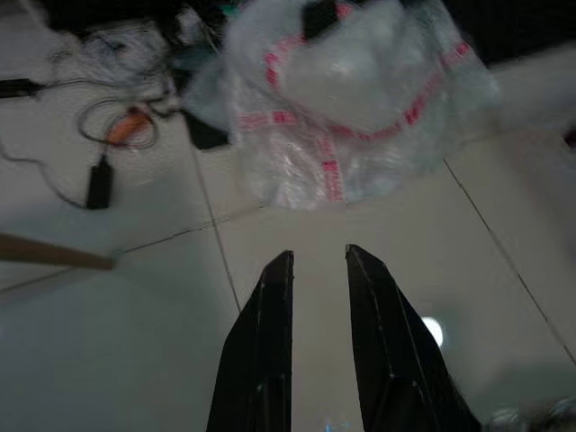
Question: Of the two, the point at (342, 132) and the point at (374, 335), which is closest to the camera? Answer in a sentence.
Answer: Looking at the point at (342, 132) and the point at (374, 335), what sits nearer the lens is the point at (374, 335).

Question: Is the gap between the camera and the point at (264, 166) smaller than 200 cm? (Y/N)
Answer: Y.

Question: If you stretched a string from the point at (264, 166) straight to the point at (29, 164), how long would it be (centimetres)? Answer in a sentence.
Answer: The direct distance between the point at (264, 166) and the point at (29, 164) works out to 58.1 cm.

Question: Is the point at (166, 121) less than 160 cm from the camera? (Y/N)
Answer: Y.

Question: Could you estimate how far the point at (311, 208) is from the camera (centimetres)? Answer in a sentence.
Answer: Looking through the camera, the point at (311, 208) is about 84.6 cm away.

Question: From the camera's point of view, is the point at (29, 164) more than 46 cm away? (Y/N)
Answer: Y.

